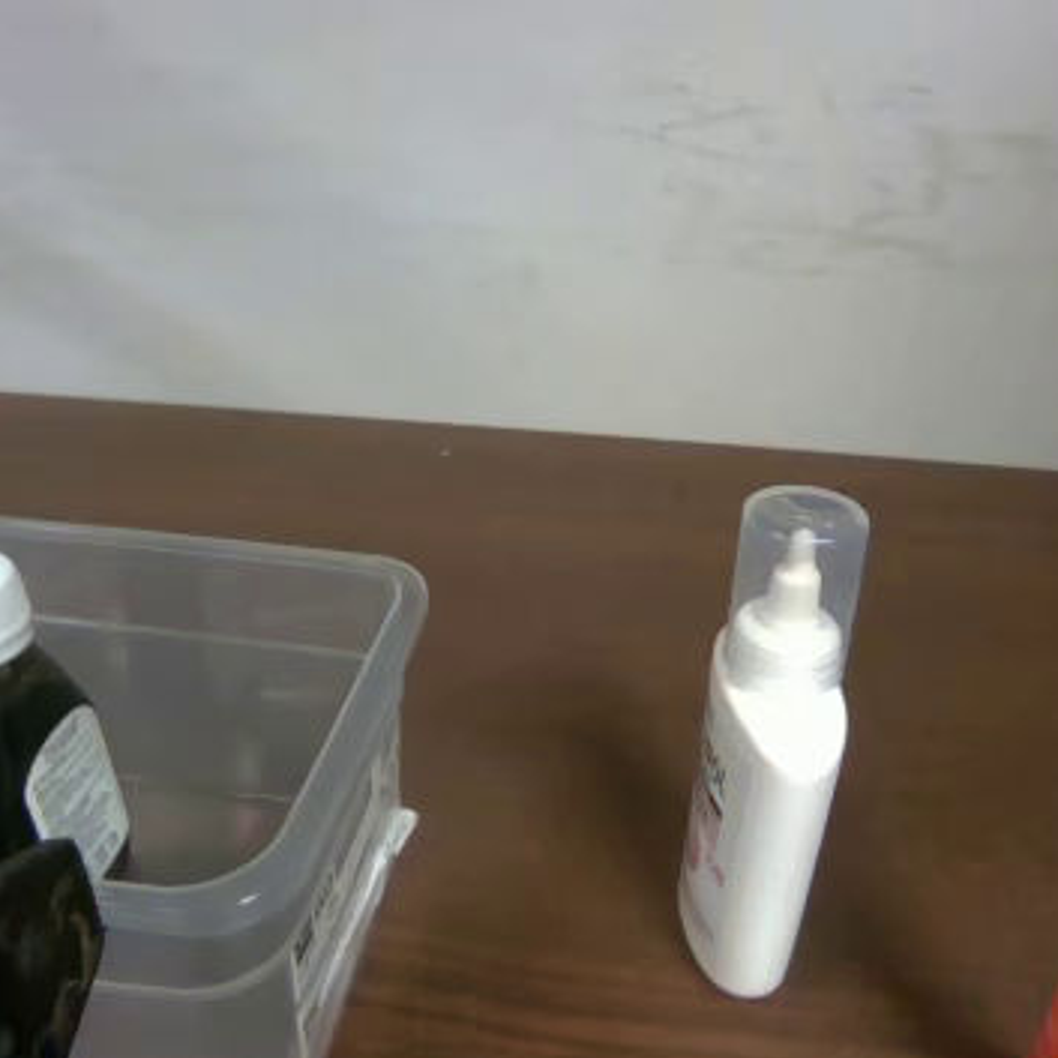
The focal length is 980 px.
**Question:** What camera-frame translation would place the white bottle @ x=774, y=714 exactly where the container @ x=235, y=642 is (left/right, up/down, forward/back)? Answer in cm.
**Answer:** 15.4 centimeters left / 1.0 centimeters up / 6.8 centimeters forward

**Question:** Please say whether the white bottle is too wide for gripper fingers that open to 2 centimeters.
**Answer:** yes

